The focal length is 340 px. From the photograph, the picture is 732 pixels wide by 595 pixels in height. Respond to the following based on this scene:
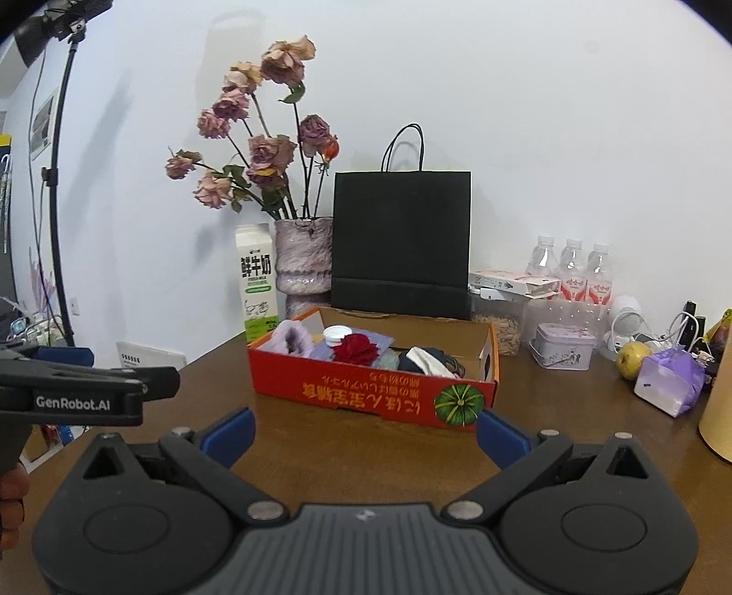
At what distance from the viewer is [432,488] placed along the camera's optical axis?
29.9cm

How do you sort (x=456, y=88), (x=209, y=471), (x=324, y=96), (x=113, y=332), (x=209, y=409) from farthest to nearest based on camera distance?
(x=113, y=332), (x=324, y=96), (x=456, y=88), (x=209, y=409), (x=209, y=471)

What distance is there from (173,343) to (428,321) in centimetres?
82.9

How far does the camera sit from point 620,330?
544mm

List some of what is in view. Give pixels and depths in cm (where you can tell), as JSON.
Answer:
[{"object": "small tin", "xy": [564, 345], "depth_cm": 52.0}, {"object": "black light stand", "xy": [53, 200]}, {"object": "fruit", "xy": [633, 358], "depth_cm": 45.0}]

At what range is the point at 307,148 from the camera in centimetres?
50.3

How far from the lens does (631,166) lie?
484 millimetres

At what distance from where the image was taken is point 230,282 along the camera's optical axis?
0.836m

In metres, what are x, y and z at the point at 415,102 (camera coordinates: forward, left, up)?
(0.581, -0.098, 0.467)

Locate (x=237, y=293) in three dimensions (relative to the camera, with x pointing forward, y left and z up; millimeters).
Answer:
(841, 341, 96)

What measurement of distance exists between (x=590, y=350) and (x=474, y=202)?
14.19 inches

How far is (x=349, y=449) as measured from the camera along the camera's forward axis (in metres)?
0.357

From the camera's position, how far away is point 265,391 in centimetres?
46.1

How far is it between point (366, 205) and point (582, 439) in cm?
50.4

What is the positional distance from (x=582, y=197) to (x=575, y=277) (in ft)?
0.547

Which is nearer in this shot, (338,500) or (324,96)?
(338,500)

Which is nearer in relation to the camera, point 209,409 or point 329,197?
point 209,409

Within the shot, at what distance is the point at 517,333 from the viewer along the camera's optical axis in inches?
22.71
